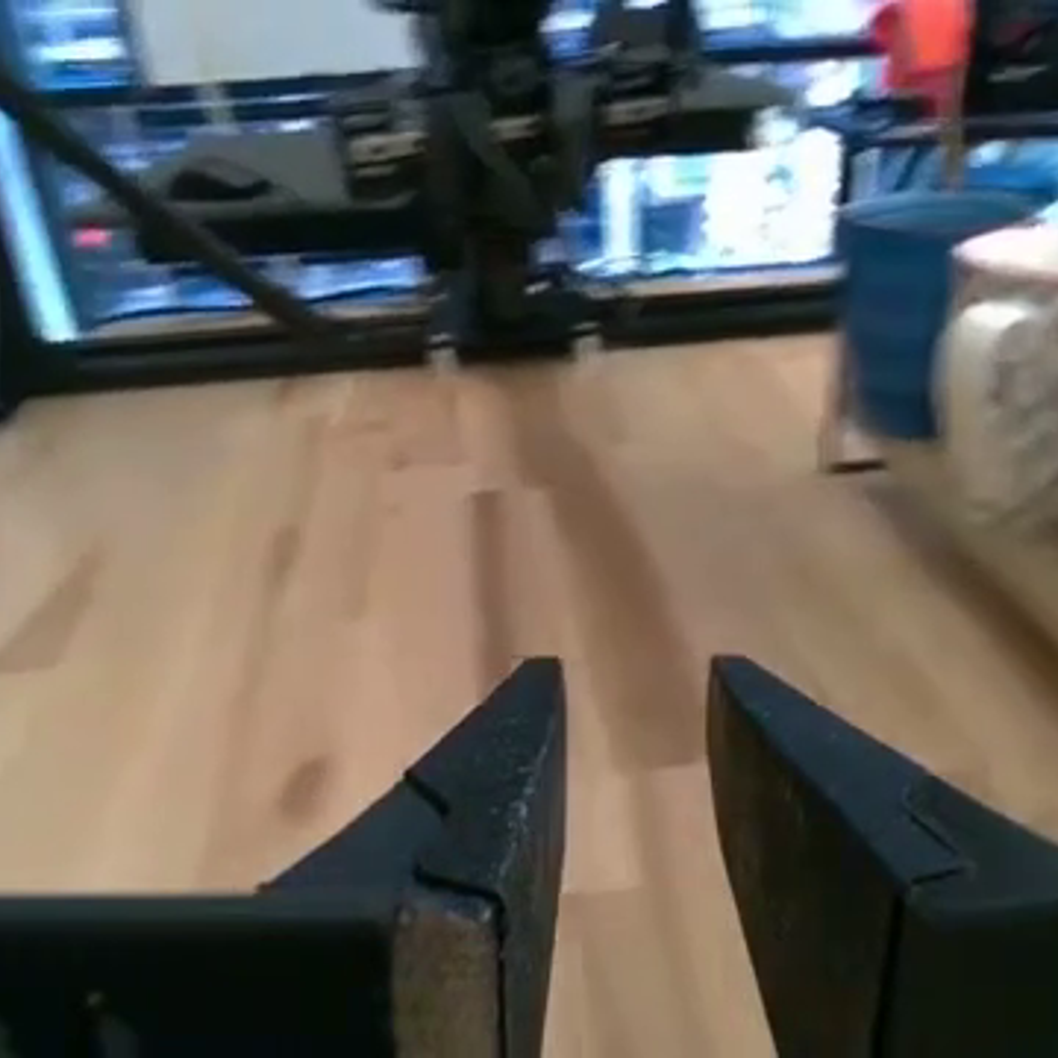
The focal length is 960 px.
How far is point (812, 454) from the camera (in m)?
0.559
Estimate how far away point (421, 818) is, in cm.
6.7
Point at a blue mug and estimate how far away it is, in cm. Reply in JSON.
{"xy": [897, 230], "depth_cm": 40.9}
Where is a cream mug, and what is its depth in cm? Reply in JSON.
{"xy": [1053, 280], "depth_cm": 32.5}
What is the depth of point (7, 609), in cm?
45.0
